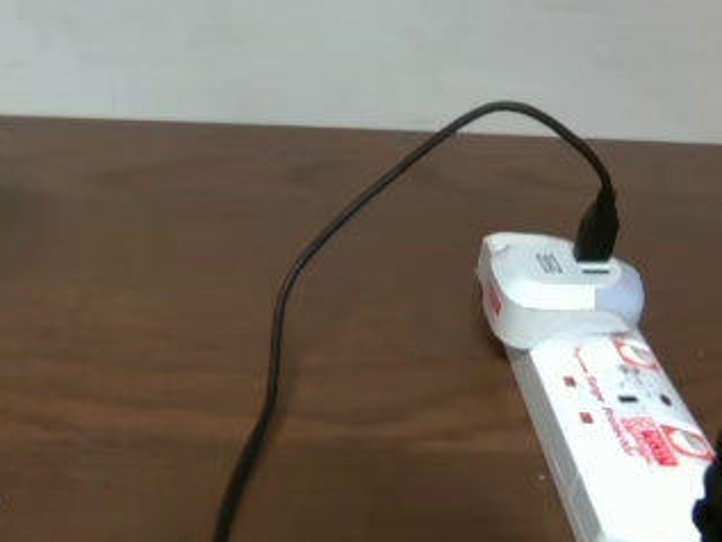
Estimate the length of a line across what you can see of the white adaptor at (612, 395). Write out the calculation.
True size: about 6.3 cm
Endpoints: (536, 427), (665, 375)
Apparent size = sqrt((665 - 536)^2 + (427 - 375)^2) = 139 px
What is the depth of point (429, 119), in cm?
61.9
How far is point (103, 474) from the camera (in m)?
0.307
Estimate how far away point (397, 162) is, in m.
0.577
